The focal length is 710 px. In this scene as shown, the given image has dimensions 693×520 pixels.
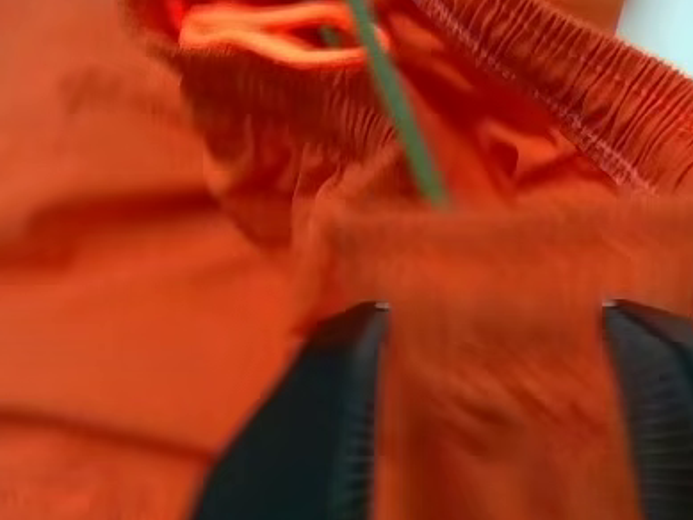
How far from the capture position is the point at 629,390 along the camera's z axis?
0.281 feet

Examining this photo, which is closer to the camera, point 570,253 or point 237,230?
point 570,253

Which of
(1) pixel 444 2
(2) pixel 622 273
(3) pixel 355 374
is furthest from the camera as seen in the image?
(1) pixel 444 2

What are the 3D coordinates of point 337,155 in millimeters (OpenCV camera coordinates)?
(-2, -24, 162)

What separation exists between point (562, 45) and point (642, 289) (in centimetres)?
6.2

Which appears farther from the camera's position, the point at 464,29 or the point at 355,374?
the point at 464,29

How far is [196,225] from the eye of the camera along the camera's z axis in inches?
7.40

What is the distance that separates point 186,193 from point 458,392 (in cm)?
10.8

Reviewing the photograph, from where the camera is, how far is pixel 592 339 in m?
0.106

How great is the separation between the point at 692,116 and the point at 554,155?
0.109 ft

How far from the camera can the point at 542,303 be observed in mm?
105

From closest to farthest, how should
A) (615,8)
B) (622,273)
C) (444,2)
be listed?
1. (622,273)
2. (444,2)
3. (615,8)

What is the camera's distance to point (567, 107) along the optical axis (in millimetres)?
146

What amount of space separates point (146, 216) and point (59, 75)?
0.070m

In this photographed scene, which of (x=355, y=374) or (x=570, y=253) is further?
(x=570, y=253)

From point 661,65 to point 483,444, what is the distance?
0.084 meters

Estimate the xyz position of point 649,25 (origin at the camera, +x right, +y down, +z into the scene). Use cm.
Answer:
(12.5, -9.7, 27.1)

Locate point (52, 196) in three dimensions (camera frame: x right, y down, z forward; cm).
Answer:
(-8.0, -1.7, 19.8)

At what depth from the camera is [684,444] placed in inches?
2.66

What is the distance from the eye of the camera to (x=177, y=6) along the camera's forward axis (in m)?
0.164

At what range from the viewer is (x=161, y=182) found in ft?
0.619

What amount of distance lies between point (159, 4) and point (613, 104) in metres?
0.104

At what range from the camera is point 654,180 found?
136mm
